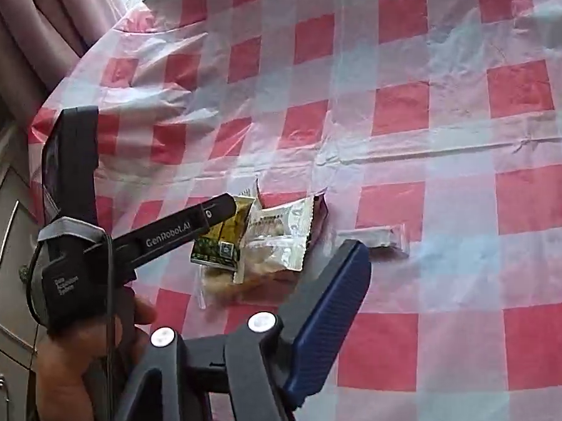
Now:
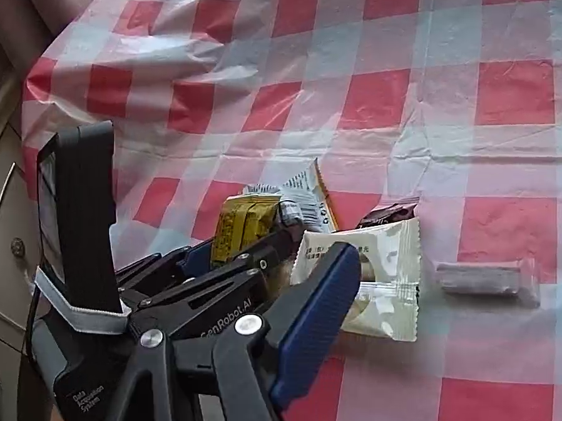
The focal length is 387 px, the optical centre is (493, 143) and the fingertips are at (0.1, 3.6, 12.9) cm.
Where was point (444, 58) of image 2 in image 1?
[350, 88]
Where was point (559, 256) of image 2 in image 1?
[424, 222]
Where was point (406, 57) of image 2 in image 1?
[324, 90]
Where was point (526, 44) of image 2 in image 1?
[410, 70]
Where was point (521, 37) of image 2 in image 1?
[406, 65]
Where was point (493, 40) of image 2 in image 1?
[386, 70]
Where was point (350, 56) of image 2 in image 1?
[285, 94]
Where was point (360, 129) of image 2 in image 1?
[293, 147]
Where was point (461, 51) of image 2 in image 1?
[363, 82]
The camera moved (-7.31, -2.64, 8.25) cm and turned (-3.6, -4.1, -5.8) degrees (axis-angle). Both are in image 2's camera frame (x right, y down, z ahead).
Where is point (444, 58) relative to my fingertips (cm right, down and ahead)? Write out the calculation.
In image 1: (350, 88)
Lens distortion: too large to triangulate
Depth by eye ≈ 30.1 cm
Right of the camera ≈ -4.0 cm
Down from the camera ≈ -6.7 cm
Offset = (right, down, depth) - fingertips = (-4.0, -6.7, 30.1) - (0.1, 3.6, 12.9) = (-4.1, -10.3, 17.2) cm
Is that point where the fingertips would close? no
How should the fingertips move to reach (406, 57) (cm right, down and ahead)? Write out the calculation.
In image 1: (324, 90)
Lens distortion: too large to triangulate
Depth by eye ≈ 30.9 cm
Right of the camera ≈ -7.2 cm
Down from the camera ≈ -7.1 cm
Offset = (right, down, depth) - fingertips = (-7.2, -7.1, 30.9) - (0.1, 3.6, 12.9) = (-7.3, -10.7, 18.0) cm
Is that point where the fingertips would close? no
